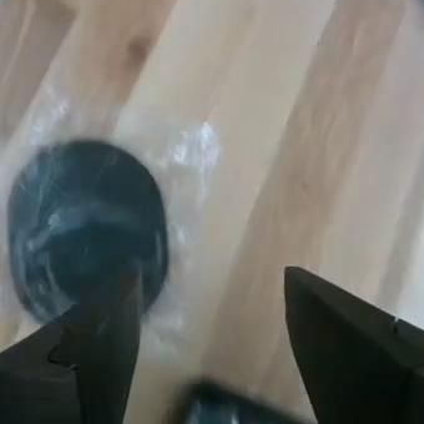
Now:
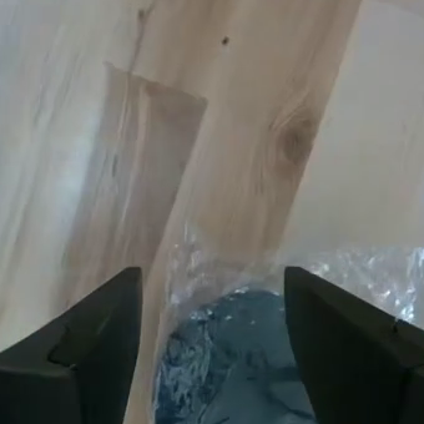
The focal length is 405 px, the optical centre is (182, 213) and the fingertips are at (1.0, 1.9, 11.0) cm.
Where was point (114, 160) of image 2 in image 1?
[2, 38]
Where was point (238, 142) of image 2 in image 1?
[97, 43]
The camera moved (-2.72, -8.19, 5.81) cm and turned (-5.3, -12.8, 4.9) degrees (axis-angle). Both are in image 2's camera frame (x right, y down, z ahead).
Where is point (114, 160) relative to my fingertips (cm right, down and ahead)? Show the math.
Match in image 1: (2, 38)
Lens distortion: small
Without the rotation = (2, 38) rotated by (5.3, 12.8, -4.9) degrees = (82, 19)
Parallax in y = 19 - 160 = -141 px
Pixels from centre = 19 - 213 = -194 px
Depth = (focal length * move down - pixels from centre * move ahead) / parallax = (405 * (-8.19) - (-194) * 5.81) / (-141) = (-3316.95 - (-1127.14)) / (-141) = -2189.81 / (-141) = 15.5 cm
Right of the camera = (x - centre x) * depth / focal length = (114 - 182) * 15.5 / 405 = -2.6 cm
Down from the camera = (y - centre y) * depth / focal length = (160 - 213) * 15.5 / 405 = -2.0 cm
Offset = (right, down, depth) - fingertips = (-2.6, -2.0, 15.5) - (1.0, 1.9, 11.0) = (-3.6, -3.9, 4.5) cm
Would closing now pinch that exact spot? no
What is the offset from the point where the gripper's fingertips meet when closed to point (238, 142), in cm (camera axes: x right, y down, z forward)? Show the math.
Match in image 1: (97, 43)
Lens distortion: small
Without the rotation = (97, 43) rotated by (5.3, 12.8, -4.9) degrees = (171, 6)
Parallax in y = 6 - 142 = -136 px
Pixels from centre = 6 - 213 = -207 px
Depth = (focal length * move down - pixels from centre * move ahead) / parallax = (405 * (-8.19) - (-207) * 5.81) / (-136) = (-3316.95 - (-1202.67)) / (-136) = -2114.28 / (-136) = 15.5 cm
Right of the camera = (x - centre x) * depth / focal length = (238 - 182) * 15.5 / 405 = 2.1 cm
Down from the camera = (y - centre y) * depth / focal length = (142 - 213) * 15.5 / 405 = -2.7 cm
Offset = (right, down, depth) - fingertips = (2.1, -2.7, 15.5) - (1.0, 1.9, 11.0) = (1.1, -4.6, 4.5) cm
Would closing now pinch that exact spot? no
